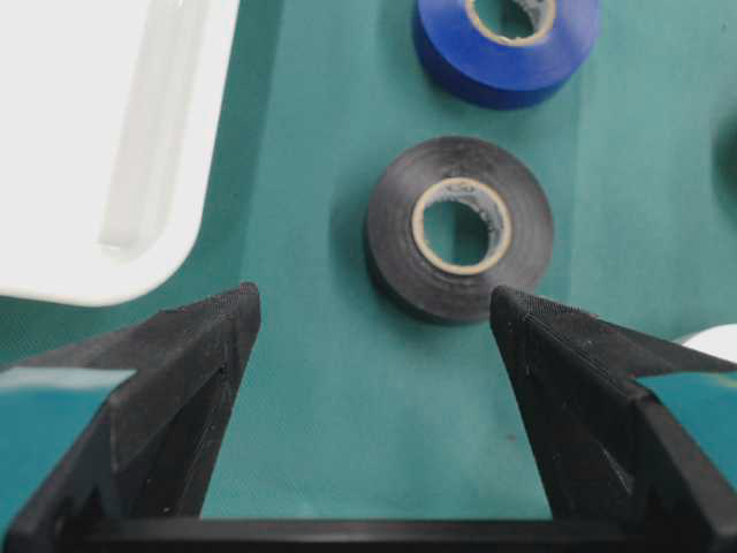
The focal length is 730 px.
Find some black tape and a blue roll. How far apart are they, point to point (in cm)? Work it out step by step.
Black tape: at (477, 172), depth ~ 27.6 cm
Blue roll: at (489, 69), depth ~ 28.8 cm
Gap in the image plane ~ 4.3 cm
Depth gap = 28.8 - 27.6 = 1.2 cm
Straight-line distance = sqrt(gap in the image plane**2 + depth gap**2) = sqrt(4.3**2 + 1.2**2) = 4.5 cm
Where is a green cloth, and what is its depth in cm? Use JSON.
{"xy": [374, 411], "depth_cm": 26.8}
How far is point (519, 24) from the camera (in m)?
0.314
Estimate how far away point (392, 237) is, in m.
0.265
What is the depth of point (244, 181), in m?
0.281
